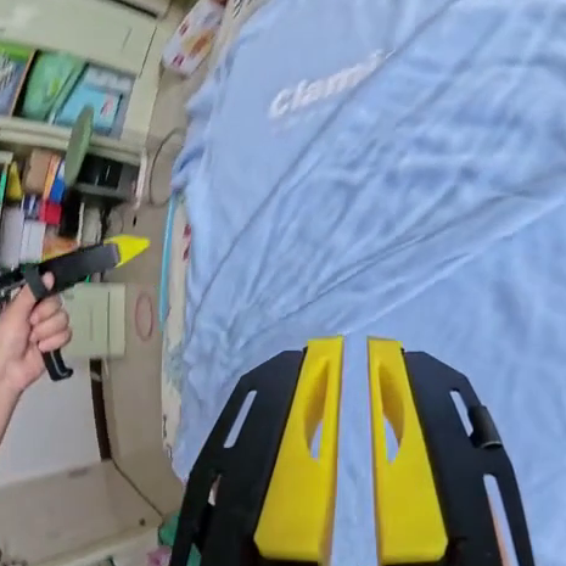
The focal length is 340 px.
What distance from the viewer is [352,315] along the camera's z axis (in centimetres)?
31.2

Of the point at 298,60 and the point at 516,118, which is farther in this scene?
the point at 298,60

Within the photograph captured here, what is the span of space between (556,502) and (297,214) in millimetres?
365

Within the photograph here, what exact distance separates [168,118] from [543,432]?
2556 mm

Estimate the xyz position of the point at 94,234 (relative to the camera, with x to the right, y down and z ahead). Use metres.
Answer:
(-1.580, -0.448, 2.728)

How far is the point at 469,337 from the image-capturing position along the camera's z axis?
0.233 meters

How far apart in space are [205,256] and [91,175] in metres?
2.165

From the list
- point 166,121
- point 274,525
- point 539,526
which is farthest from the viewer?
point 166,121

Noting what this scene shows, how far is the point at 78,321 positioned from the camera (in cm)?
223.4

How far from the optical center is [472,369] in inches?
8.95

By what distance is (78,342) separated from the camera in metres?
2.250

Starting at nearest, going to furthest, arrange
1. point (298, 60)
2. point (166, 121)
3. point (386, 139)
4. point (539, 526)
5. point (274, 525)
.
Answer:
point (274, 525) → point (539, 526) → point (386, 139) → point (298, 60) → point (166, 121)

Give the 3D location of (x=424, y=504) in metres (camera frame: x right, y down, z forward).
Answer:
(0.027, 0.044, 0.055)

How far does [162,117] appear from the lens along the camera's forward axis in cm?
227.9

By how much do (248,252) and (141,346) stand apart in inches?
84.88

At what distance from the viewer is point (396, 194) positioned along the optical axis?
0.288 metres

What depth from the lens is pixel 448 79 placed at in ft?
0.849

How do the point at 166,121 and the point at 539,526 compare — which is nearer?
the point at 539,526

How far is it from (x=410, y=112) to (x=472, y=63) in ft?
0.241

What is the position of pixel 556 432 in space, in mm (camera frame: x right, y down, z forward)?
(194, 102, 176)

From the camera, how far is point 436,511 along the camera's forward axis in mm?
53

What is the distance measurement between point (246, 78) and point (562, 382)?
56.6 cm

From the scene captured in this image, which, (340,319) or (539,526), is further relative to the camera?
(340,319)
